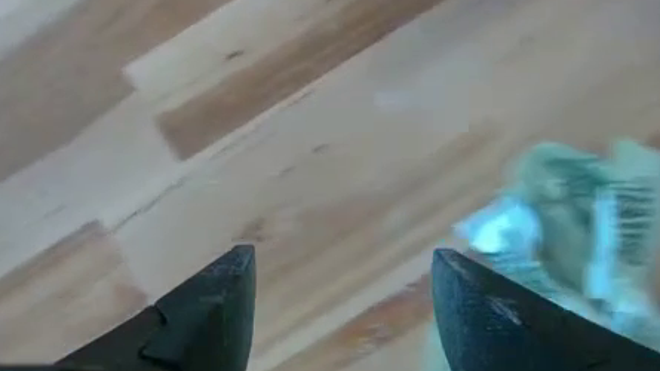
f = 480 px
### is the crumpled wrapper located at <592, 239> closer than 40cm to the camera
Yes.

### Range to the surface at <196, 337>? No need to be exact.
Approx. 7cm.

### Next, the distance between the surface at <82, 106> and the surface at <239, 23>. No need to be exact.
Approx. 7cm.

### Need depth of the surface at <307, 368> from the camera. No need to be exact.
Approx. 19cm.

